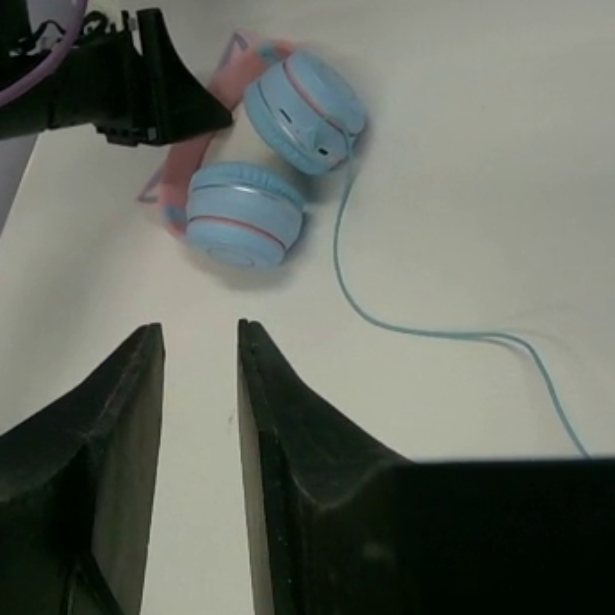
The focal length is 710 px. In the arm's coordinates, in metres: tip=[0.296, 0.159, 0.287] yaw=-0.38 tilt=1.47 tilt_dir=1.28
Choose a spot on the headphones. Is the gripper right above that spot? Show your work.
Headphones: at (305, 114)
Spot straight below the gripper: (602, 514)
Error right in the image ≈ -0.085 m
Error up in the image ≈ 0.237 m
Image right, in the arm's axes = (cos(yaw), sin(yaw)) = (cos(-0.38), sin(-0.38)) = (0.929, -0.371)
Image up, in the arm's axes = (-sin(yaw), cos(yaw)) = (0.371, 0.929)
Move = error right * image right + error up * image up = -0.085 * (0.929, -0.371) + 0.237 * (0.371, 0.929) = (0.009, 0.252) m
New position = tip + move = (0.296, 0.159) + (0.009, 0.252) = (0.305, 0.411) m
Length of the move = sqrt(0.009^2 + 0.252^2) = 0.252 m
Lined up (within 0.02 m)? 0.252 >= 0.02, so no
